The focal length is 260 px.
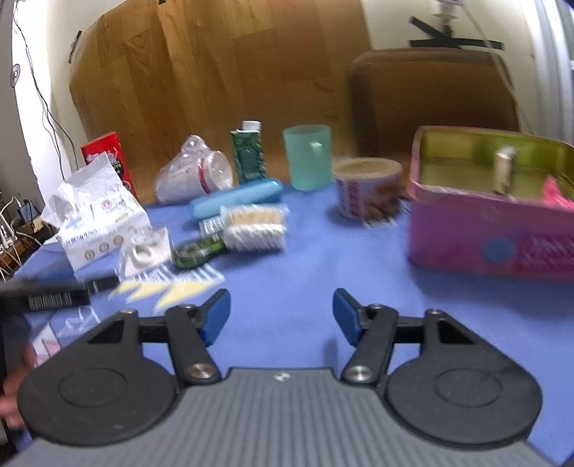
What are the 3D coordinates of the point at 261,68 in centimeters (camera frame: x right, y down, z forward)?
(-3.7, -32.2, 46.1)

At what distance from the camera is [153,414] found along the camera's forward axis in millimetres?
39

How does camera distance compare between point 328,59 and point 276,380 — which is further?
point 328,59

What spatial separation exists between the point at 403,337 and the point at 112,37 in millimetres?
785

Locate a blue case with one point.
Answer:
(236, 200)

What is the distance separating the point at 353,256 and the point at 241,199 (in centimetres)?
20.3

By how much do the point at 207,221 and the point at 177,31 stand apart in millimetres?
450

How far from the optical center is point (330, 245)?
267 millimetres

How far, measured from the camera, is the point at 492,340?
0.122m

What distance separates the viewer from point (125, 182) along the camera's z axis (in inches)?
20.46

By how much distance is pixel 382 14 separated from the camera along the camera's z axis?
14.09 inches

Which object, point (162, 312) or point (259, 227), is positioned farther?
point (259, 227)

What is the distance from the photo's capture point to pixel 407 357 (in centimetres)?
12.7

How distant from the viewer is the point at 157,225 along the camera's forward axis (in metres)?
0.429

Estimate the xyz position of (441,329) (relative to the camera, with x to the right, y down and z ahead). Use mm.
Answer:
(56, 34, 76)

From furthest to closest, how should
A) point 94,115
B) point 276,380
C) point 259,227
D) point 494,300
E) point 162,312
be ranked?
point 94,115
point 259,227
point 162,312
point 494,300
point 276,380

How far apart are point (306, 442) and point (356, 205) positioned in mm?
282

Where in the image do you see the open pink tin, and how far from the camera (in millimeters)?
(484, 230), 157 millimeters

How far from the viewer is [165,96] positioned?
522mm
